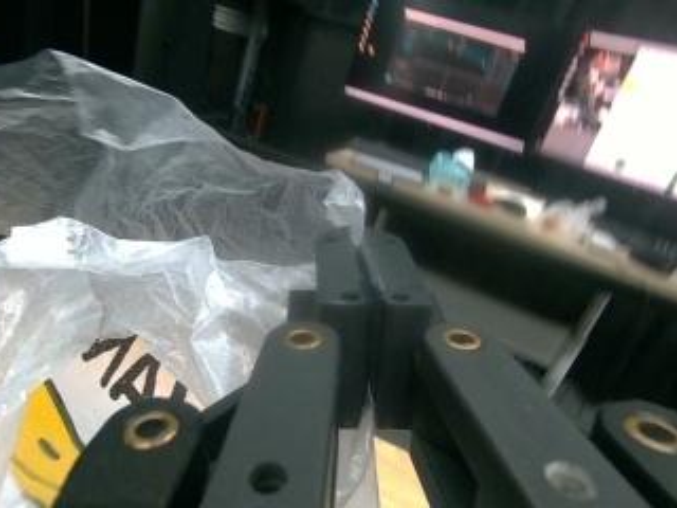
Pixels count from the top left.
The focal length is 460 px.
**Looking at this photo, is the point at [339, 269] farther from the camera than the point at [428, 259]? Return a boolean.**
false

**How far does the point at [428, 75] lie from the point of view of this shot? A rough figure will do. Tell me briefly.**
In camera coordinates, the point at [428, 75] has a depth of 1.4 m.

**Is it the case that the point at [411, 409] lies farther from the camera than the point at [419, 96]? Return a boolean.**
false

